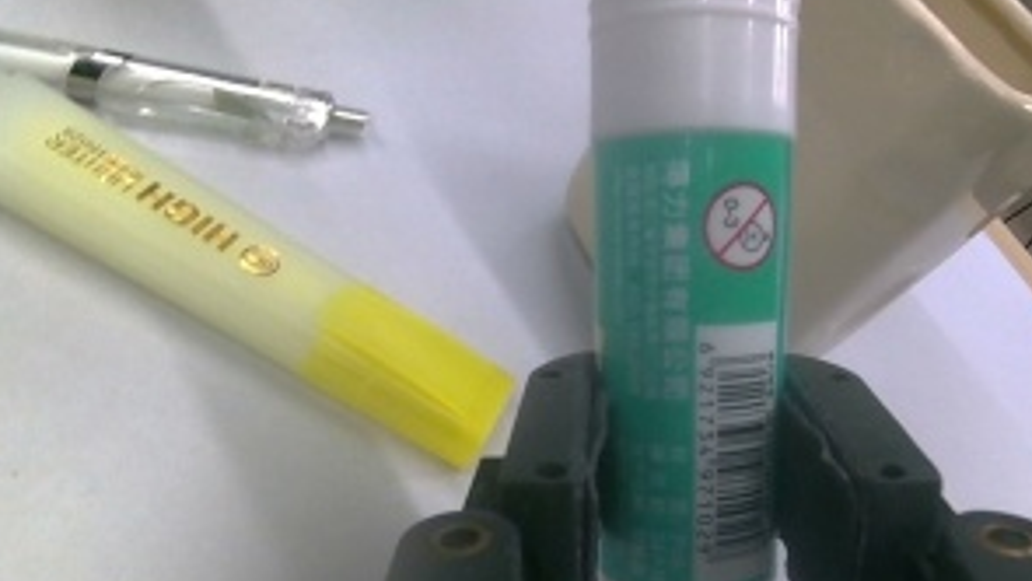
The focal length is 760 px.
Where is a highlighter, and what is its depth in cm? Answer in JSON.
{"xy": [8, 134], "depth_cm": 13.7}
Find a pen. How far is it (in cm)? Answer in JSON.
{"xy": [281, 117], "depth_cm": 18.4}
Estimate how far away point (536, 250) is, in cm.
21.3
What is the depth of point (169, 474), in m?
0.13
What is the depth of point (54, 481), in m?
0.12
